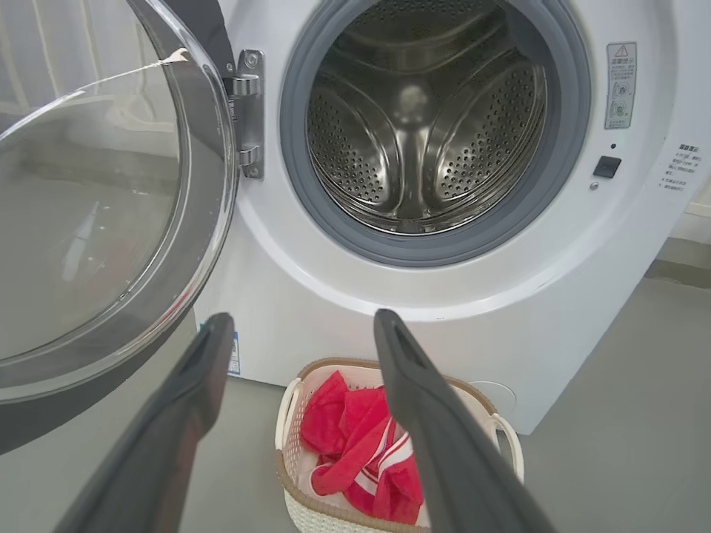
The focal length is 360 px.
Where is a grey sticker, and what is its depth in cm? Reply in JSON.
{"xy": [621, 84], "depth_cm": 33.7}
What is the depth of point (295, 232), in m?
0.49
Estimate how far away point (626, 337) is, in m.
0.83
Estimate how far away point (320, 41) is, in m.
0.36
